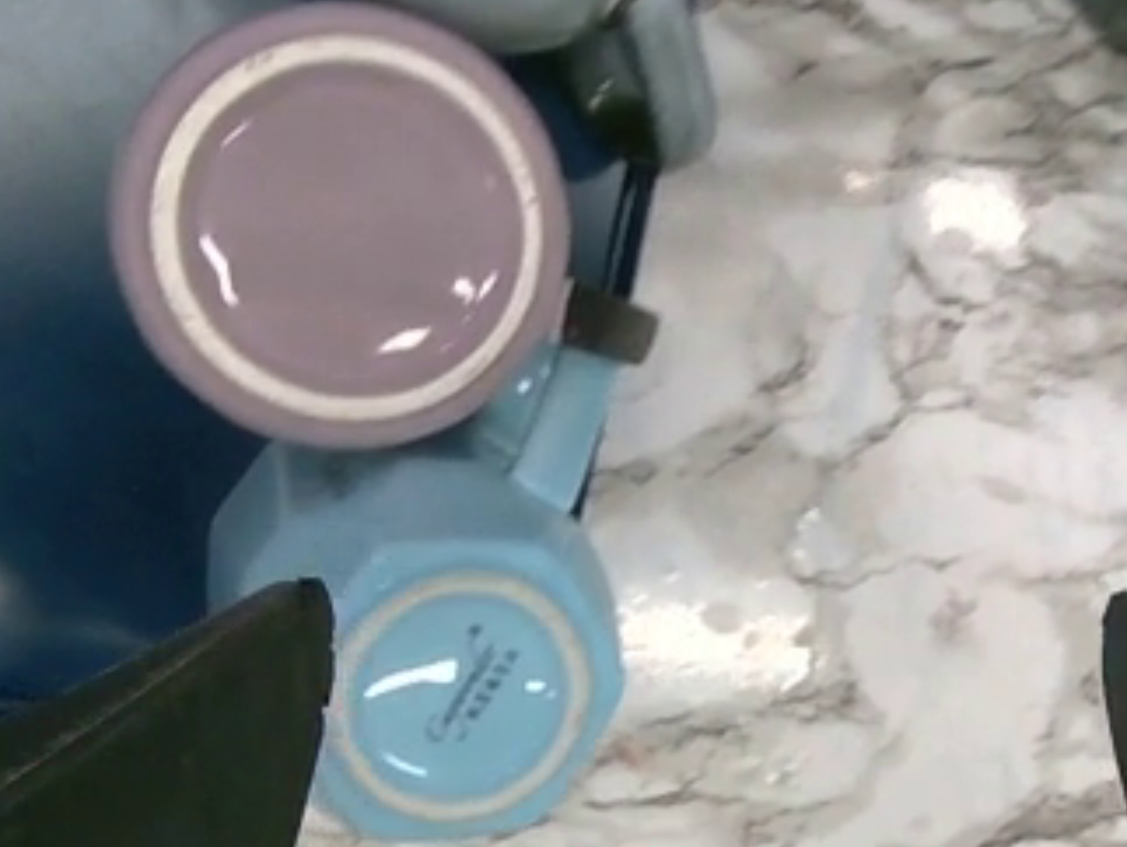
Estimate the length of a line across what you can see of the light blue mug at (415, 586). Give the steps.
Real size ≈ 7.5 cm
Edges: (414, 447), (419, 839)
Size in pixels = √((419 - 414)² + (839 - 447)²) = 392 px
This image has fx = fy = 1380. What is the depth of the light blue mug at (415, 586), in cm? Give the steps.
Depth = focal length × real size / size in pixels = 1380 × 7.5 / 392 = 26.4 cm
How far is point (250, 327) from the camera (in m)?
0.25
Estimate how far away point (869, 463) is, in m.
0.40
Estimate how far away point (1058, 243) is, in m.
0.41
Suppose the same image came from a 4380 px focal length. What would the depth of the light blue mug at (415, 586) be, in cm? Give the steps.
Depth = focal length × real size / size in pixels = 4380 × 7.5 / 392 = 83.8 cm
